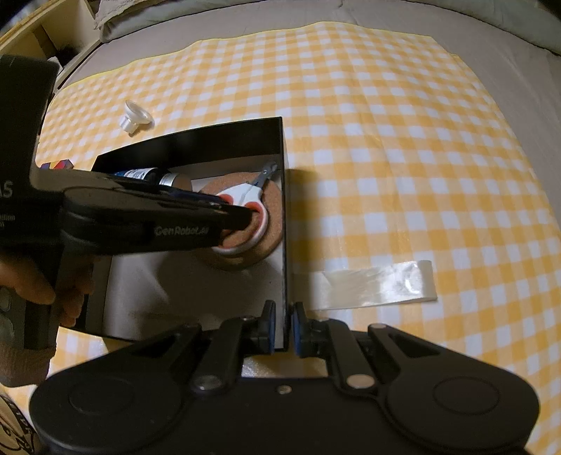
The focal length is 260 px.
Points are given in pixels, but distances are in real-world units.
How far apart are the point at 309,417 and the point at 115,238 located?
3.43 inches

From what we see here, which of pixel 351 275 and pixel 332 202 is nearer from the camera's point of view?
pixel 351 275

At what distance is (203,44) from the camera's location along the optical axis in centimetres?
40.1

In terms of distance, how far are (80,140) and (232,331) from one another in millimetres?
484

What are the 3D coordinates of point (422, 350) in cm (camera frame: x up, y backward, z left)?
(-3.2, -6.5, -4.0)

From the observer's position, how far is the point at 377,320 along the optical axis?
19.0 cm

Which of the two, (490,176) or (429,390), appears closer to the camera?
(429,390)

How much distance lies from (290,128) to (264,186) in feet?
0.30

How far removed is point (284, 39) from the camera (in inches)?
14.96

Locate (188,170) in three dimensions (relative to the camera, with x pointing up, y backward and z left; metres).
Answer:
(0.074, -0.248, 0.100)

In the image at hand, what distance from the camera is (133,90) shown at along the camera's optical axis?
37.8cm

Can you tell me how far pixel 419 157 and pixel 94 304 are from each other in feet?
1.21

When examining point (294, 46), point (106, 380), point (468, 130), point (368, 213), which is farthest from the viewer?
point (294, 46)

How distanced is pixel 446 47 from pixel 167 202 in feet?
2.02

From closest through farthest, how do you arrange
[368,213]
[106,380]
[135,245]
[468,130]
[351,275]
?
[106,380]
[135,245]
[351,275]
[368,213]
[468,130]

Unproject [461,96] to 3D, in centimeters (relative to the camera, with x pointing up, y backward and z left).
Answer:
(23.0, -29.1, -27.4)

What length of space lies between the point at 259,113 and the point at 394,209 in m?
0.20

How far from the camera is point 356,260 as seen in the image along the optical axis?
211 millimetres

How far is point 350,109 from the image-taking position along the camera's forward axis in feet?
0.93

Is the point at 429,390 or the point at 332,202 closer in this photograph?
the point at 429,390

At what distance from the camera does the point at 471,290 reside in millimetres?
188

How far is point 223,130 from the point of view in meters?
0.21

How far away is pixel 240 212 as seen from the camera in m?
0.14
